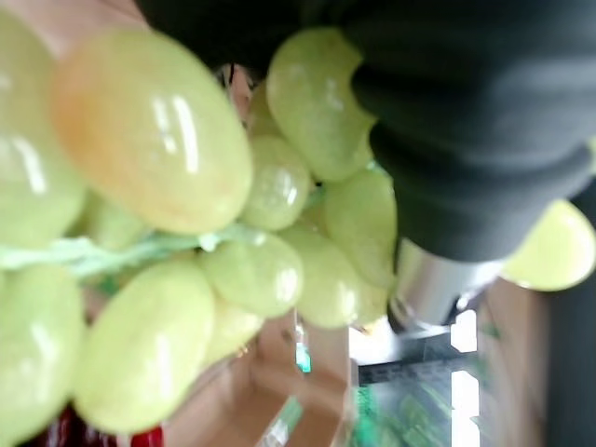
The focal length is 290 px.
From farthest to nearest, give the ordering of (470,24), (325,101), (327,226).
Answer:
(327,226) > (325,101) > (470,24)

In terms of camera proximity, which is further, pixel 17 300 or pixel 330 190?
pixel 330 190

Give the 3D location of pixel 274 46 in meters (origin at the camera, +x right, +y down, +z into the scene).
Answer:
(-0.008, -0.052, 0.078)

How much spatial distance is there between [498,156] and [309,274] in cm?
5.8

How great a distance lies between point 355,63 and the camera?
6.5 centimetres

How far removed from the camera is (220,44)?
79 mm

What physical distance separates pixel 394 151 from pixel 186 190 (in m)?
0.042

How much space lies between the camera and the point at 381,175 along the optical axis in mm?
87

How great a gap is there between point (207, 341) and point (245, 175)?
0.043 metres

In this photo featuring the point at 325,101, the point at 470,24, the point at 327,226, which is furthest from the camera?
the point at 327,226

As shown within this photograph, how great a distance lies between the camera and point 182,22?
7.5 centimetres

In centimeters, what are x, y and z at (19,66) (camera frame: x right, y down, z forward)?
(-4.6, -2.8, 4.6)

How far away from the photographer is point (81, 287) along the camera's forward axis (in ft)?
0.230

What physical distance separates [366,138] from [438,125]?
0.087 feet

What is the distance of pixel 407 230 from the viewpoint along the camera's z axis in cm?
7.0

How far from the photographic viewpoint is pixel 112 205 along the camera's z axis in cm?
6.3

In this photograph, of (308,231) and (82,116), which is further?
(308,231)

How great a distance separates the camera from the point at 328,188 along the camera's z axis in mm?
93

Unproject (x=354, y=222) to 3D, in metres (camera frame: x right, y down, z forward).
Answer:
(0.015, -0.005, 0.088)

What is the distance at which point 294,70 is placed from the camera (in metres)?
0.069

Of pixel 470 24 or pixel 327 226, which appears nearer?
pixel 470 24
